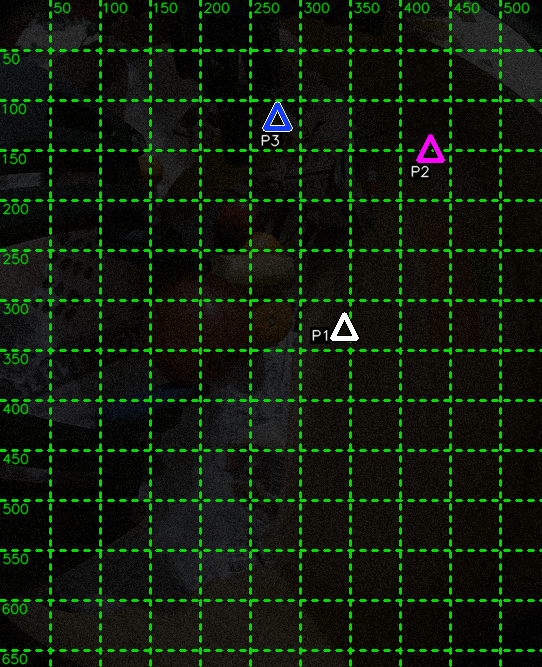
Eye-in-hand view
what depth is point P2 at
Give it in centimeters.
Roughly 31.1 centimetres.
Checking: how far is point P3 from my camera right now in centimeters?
Roughly 10.8 centimetres.
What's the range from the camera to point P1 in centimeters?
Roughly 32.8 centimetres.
